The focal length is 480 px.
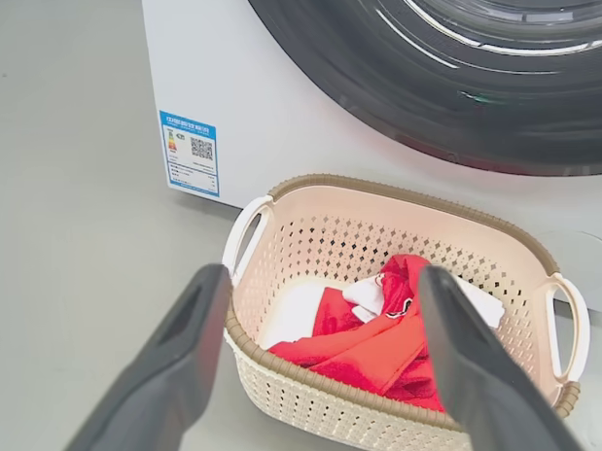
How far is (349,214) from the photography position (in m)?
0.478

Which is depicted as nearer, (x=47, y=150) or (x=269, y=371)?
(x=269, y=371)

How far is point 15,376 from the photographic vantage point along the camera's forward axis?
398 millimetres

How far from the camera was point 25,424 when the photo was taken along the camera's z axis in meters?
0.377

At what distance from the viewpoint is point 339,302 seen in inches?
19.13

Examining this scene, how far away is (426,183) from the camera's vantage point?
0.481m

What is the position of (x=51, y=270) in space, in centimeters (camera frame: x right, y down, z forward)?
(-23.7, 4.4, 46.9)

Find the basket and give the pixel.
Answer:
(392, 196)

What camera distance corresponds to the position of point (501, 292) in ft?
1.472

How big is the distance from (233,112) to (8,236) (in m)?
0.254

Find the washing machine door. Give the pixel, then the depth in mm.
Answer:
[566,94], 335 mm

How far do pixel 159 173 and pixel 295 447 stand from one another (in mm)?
350

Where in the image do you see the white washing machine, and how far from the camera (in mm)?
(254, 94), 468 mm

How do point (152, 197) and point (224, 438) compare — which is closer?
point (224, 438)

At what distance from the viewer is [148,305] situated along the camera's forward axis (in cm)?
47.0

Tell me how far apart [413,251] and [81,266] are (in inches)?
13.08

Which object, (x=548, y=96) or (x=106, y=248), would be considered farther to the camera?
(x=106, y=248)

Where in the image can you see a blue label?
(190, 155)

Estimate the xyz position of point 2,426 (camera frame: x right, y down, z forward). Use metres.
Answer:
(-0.228, 0.155, 0.372)

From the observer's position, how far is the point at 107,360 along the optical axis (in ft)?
1.395

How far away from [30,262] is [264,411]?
265 millimetres

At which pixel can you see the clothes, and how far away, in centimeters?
(371, 335), 38.9 centimeters
